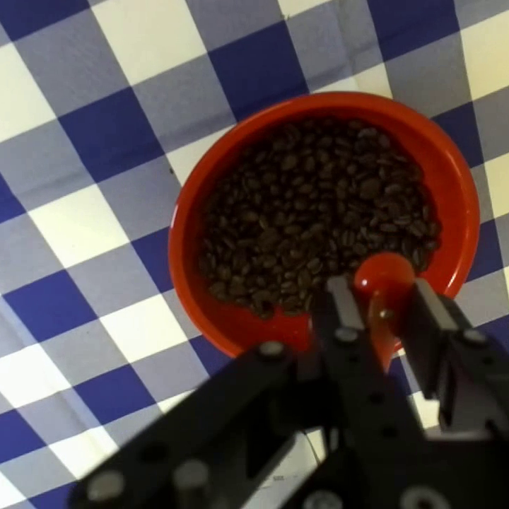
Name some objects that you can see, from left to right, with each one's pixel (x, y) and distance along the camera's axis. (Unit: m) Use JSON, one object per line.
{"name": "red bowl", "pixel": [232, 329], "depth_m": 0.306}
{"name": "coffee bean", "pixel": [302, 205], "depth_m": 0.294}

